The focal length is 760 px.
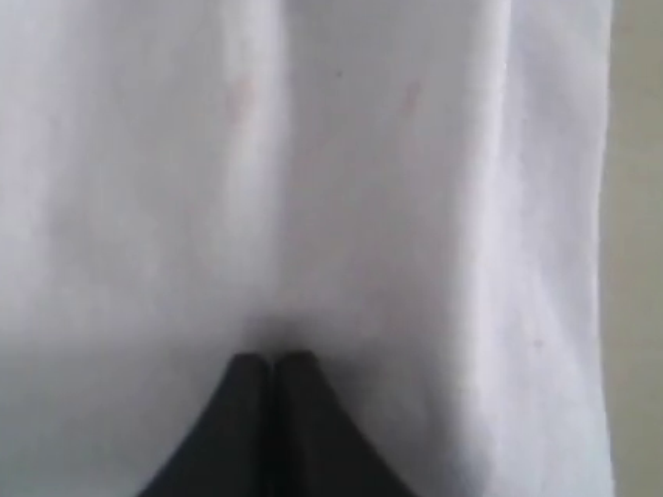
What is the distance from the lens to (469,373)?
0.376 ft

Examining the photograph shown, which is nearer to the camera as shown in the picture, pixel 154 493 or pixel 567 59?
pixel 154 493

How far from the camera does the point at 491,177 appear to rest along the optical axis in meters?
0.116

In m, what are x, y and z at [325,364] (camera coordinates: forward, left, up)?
(0.120, 0.001, -0.018)

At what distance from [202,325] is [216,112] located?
0.109 feet

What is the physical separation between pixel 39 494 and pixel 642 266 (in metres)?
0.100

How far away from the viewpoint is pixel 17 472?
12.1 cm

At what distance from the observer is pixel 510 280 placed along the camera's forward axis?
118 mm

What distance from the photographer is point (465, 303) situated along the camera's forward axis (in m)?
0.114

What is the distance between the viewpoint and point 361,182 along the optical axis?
11.9 cm

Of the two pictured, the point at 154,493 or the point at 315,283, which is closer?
the point at 154,493

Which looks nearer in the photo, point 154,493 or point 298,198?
point 154,493

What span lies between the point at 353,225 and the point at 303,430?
0.036 meters

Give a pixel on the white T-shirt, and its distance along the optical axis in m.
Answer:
(103, 97), 0.120 m

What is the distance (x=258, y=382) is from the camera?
10.5 centimetres

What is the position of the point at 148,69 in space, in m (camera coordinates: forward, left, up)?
(0.119, 0.029, 0.029)

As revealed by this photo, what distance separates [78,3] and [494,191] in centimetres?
7.2

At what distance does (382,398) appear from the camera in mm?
120
